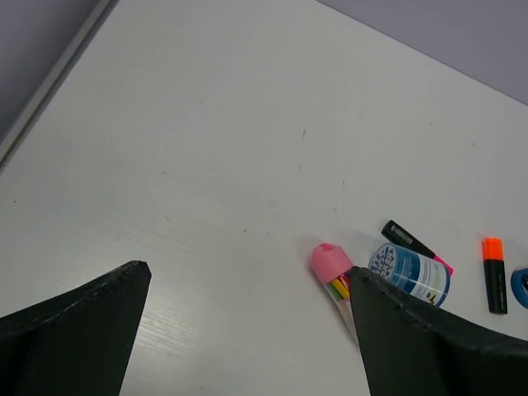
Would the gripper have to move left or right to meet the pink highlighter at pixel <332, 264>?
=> right
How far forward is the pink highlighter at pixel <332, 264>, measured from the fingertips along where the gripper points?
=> about 0.151 meters
